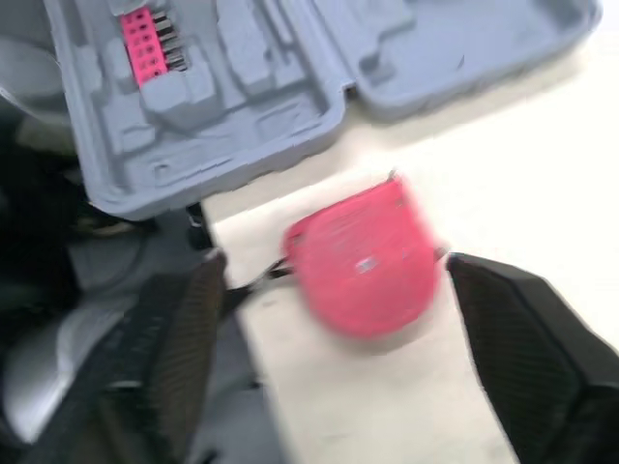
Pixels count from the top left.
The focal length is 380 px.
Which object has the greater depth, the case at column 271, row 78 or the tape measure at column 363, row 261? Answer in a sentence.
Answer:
That would be the case.
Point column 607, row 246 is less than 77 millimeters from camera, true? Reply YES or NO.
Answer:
NO
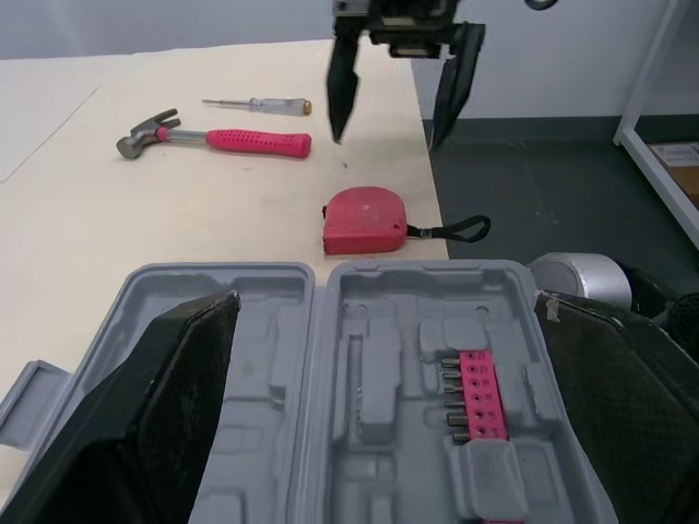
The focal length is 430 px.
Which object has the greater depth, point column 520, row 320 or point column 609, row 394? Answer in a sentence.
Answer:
That would be point column 520, row 320.
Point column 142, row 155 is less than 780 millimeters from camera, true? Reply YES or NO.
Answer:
YES
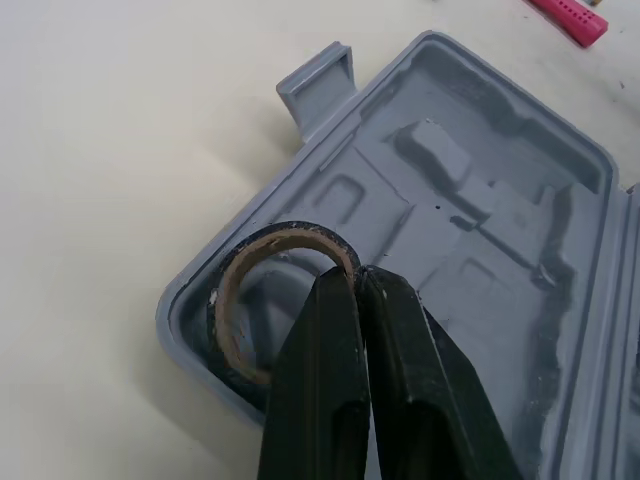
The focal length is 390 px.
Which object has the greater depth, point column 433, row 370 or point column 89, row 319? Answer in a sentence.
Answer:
That would be point column 89, row 319.
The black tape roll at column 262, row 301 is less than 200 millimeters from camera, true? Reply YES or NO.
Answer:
YES
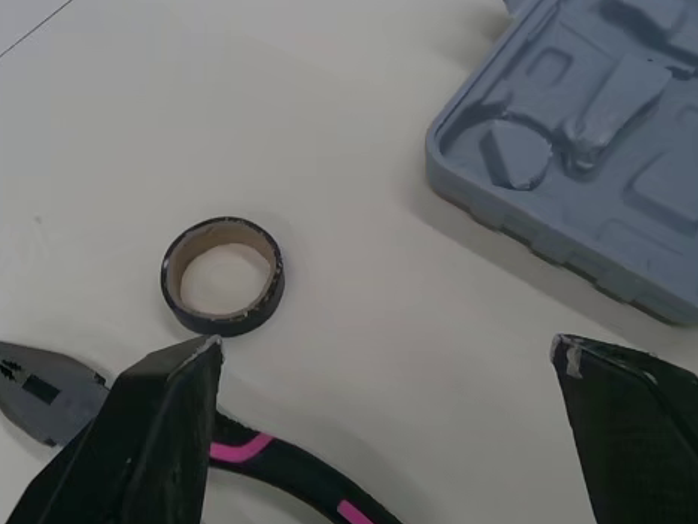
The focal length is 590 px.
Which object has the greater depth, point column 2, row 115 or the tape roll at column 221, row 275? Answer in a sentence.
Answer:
That would be point column 2, row 115.
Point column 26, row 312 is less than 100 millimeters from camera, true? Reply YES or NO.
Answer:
NO
